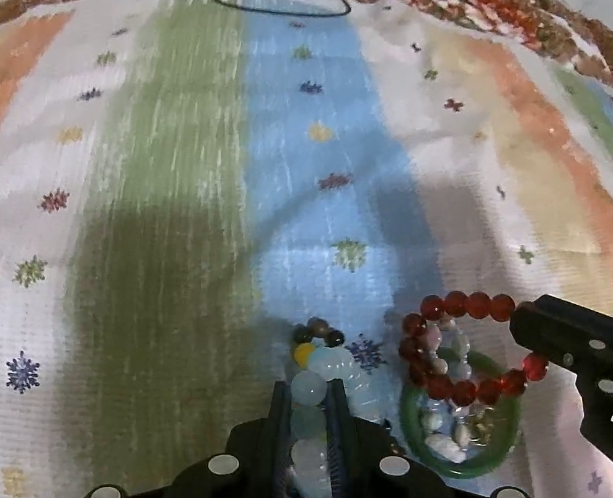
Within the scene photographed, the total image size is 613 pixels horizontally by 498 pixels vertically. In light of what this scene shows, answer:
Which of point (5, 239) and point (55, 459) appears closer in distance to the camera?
point (55, 459)

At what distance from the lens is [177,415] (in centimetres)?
15.8

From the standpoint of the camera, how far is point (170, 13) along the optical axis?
0.362m

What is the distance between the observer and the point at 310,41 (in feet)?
1.176

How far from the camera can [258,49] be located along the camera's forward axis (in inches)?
13.10

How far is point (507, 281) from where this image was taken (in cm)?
23.3

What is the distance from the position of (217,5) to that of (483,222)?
38.6 cm

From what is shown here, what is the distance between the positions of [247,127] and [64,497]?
25.7 centimetres

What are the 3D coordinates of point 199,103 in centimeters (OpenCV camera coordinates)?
(-8.2, -11.5, 27.6)

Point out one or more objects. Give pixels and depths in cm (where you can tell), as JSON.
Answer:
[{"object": "green bangle", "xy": [462, 470]}, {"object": "black cord", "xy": [300, 14]}, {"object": "striped cloth", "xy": [177, 140], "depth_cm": 25.0}, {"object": "pale blue bead bracelet", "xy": [310, 419]}]

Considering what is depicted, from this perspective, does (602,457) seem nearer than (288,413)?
No

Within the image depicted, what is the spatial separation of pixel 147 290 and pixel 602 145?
1.936 feet

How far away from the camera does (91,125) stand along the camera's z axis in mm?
247

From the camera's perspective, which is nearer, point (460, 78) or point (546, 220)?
point (546, 220)

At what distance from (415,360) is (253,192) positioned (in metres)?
0.140

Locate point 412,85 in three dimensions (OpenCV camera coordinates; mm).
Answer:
(103, -166, 345)

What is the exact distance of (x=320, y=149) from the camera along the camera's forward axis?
268mm

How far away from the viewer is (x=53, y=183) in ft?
0.706
